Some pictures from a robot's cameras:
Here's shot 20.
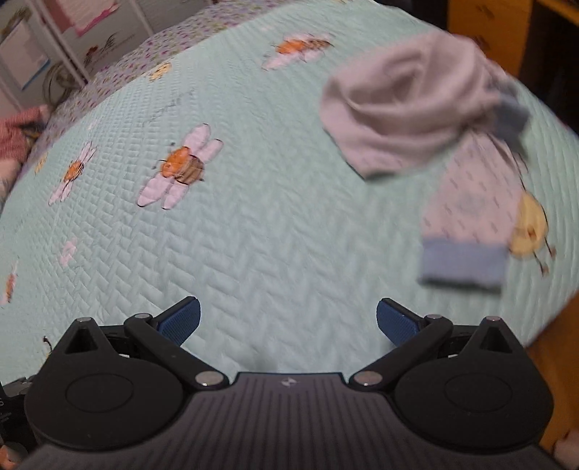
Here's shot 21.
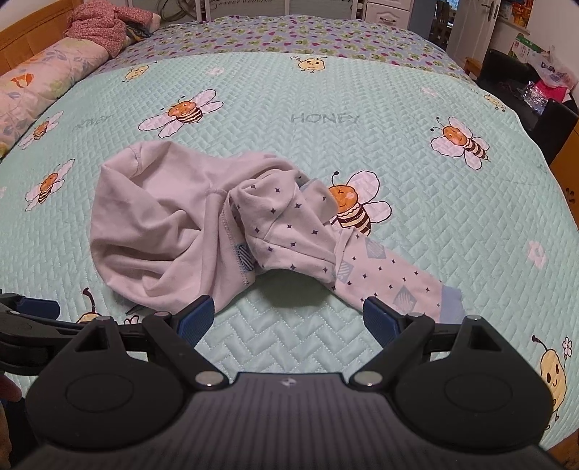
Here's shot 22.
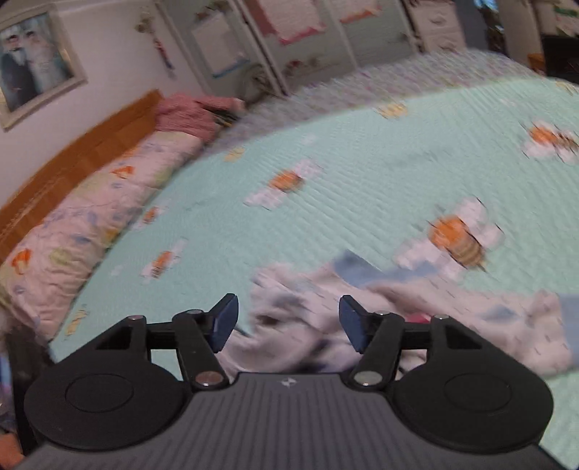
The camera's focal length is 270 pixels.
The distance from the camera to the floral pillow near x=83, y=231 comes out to 0.752 m.
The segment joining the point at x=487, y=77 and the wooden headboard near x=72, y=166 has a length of 1.992 m.
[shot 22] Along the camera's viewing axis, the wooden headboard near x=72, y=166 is 1.148 m out.
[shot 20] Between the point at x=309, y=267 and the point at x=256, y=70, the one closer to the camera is the point at x=309, y=267.
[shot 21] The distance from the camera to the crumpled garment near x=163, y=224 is 0.244 m.
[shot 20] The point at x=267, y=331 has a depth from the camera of 0.180 m.
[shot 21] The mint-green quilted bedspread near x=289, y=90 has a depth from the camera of 0.543 m.
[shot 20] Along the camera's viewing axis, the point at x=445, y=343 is 0.077 m out.
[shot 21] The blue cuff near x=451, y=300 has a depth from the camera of 0.264 m.
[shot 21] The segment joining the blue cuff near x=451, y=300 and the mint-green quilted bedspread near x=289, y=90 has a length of 0.521 m.
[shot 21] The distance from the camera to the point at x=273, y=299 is 0.276 m.
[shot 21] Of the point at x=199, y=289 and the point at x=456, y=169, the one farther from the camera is the point at x=456, y=169.
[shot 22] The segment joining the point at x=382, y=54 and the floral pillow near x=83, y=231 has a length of 2.376 m.
